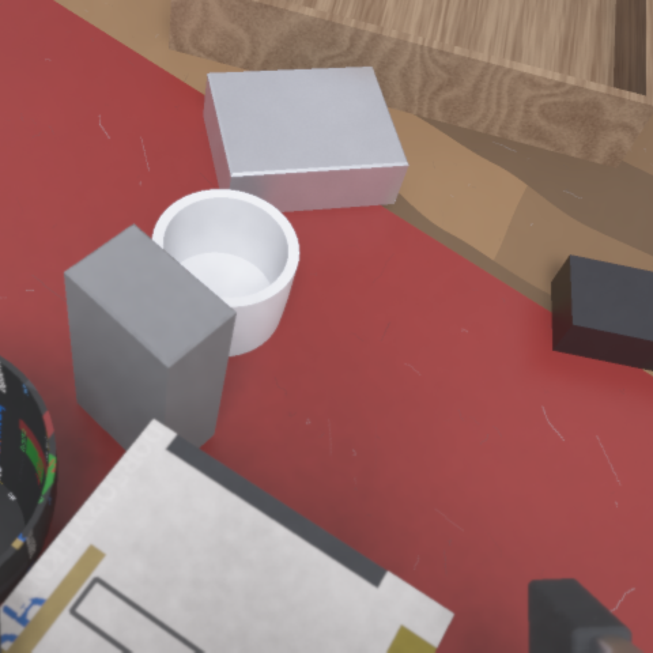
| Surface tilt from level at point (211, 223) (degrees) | 89 degrees |
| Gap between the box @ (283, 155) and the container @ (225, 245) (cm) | 1.4 centimetres |
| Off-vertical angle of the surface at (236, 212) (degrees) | 0 degrees |
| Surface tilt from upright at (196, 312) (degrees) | 90 degrees |
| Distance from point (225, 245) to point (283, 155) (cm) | 3.7 centimetres |
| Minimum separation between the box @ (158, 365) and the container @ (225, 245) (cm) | 1.4 centimetres |
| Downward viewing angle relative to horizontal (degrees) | 55 degrees |
